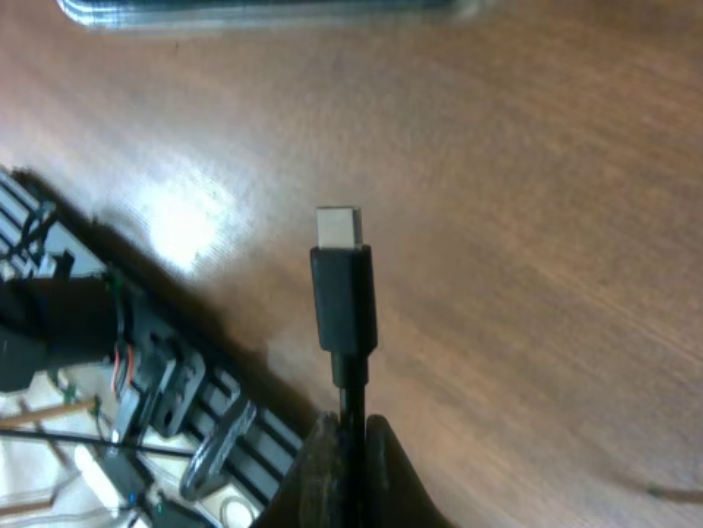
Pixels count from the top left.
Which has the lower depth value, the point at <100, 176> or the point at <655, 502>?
The point at <655, 502>

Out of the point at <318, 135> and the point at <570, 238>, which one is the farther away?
The point at <318, 135>

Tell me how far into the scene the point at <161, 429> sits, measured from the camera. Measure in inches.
Approx. 12.4in

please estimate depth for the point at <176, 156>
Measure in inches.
Approx. 14.0in

